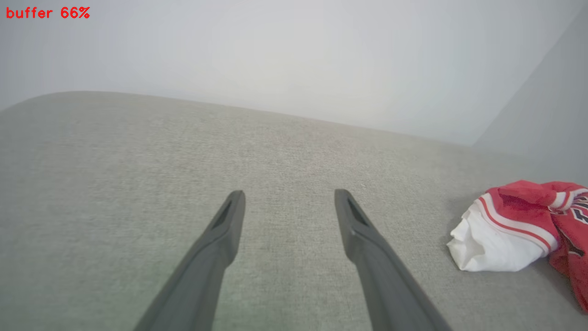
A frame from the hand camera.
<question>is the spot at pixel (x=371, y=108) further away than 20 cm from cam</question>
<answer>yes</answer>
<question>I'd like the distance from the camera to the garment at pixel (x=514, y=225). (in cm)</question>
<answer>about 21.3 cm</answer>
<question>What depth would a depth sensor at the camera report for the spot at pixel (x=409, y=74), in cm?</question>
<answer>about 48.7 cm</answer>
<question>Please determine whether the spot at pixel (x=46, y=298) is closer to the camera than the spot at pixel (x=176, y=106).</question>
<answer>yes</answer>
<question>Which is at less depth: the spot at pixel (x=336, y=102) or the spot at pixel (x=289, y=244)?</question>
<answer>the spot at pixel (x=289, y=244)</answer>
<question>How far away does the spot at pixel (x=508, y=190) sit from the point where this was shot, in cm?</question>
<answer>about 21.5 cm</answer>
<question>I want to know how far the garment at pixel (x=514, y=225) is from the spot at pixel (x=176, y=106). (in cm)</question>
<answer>about 42.7 cm</answer>
